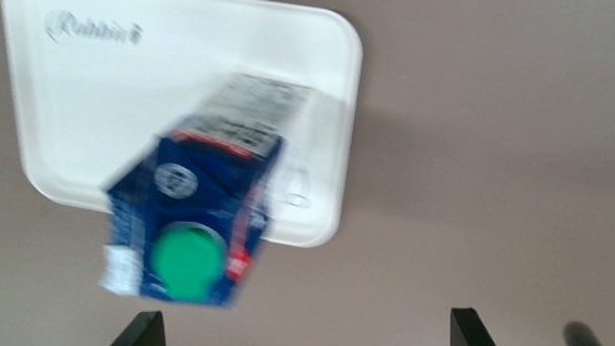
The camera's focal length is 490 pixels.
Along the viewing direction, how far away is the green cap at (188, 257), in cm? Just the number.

23.4

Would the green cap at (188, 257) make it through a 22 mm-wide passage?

nope

